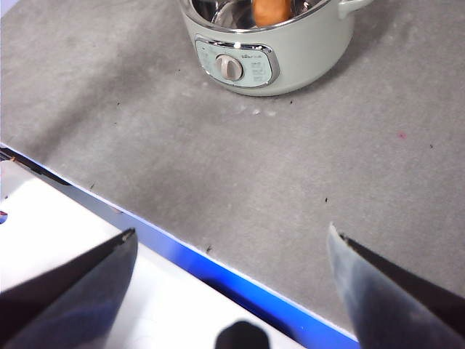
Please give the three-axis offset from the jaws to the orange-brown potato at (272, 11). Give it in centimeters. No need to be exact. Right by 5 centimeters, then up by 12 centimeters, then forward by 40 centimeters
Estimate the straight-line distance from the gripper tips to the pot at (290, 58). Give it in centimeters. No need to be exact. Around 34 centimeters
